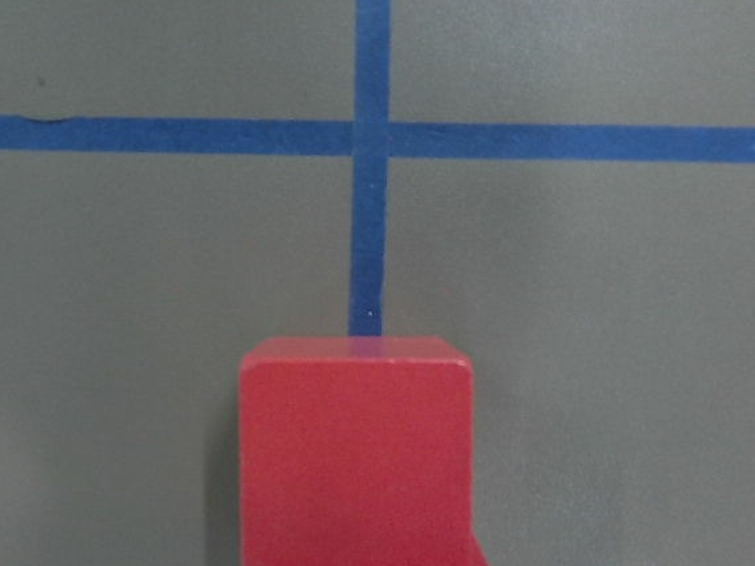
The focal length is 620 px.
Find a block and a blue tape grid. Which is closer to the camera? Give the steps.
Block: at (356, 423), depth ≈ 13.2 cm
Blue tape grid: at (371, 138), depth ≈ 17.9 cm
Depths: 13.2 < 17.9
Answer: block
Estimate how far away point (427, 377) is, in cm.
13.1
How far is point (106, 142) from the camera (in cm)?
18.2
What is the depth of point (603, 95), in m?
0.175
